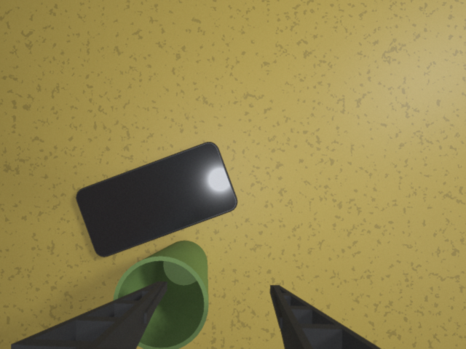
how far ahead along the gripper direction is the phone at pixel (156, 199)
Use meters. Roughly 0.085 meters
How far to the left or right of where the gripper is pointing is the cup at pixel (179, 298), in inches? Left by 1.6 inches
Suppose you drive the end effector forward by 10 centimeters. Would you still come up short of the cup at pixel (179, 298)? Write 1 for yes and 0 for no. 0
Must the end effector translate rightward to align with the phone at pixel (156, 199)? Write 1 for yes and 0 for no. 0
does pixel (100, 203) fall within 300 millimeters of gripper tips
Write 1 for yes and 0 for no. 1
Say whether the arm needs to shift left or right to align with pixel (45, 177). Left
